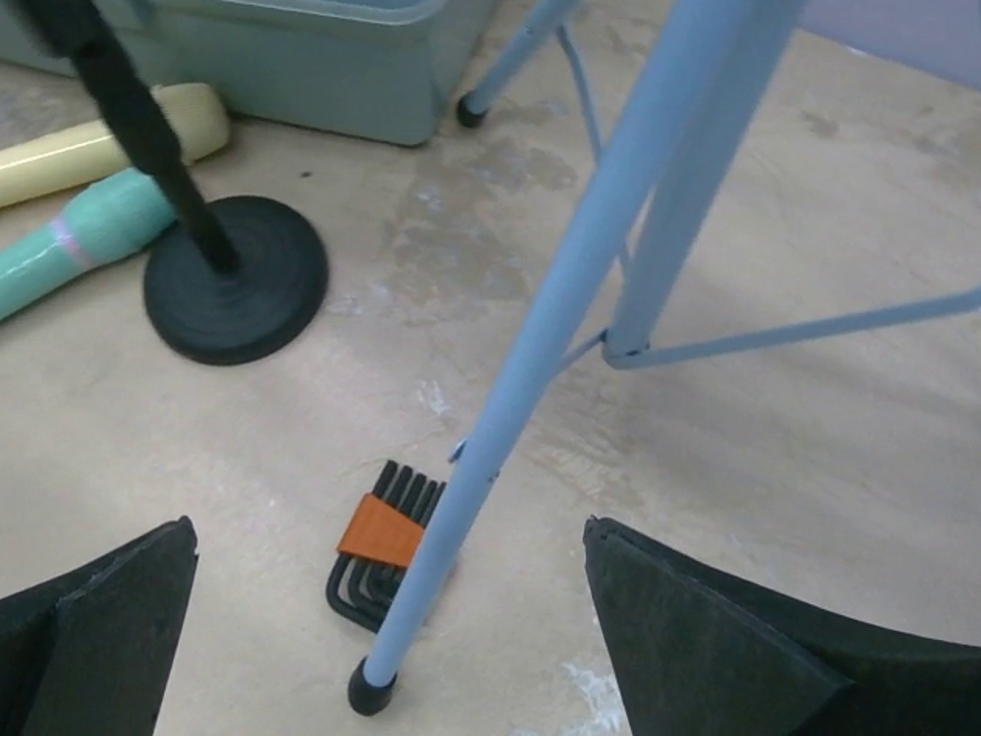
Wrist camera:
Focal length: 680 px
Q1. To measure how far the teal microphone is from the gripper, holding the tape's zero end at the teal microphone, which way would the tape run as seen from the camera, right or left?
A1. right

Q2. The teal microphone would end up on which side, right or left, if the picture were turned through 180°?
A2. right

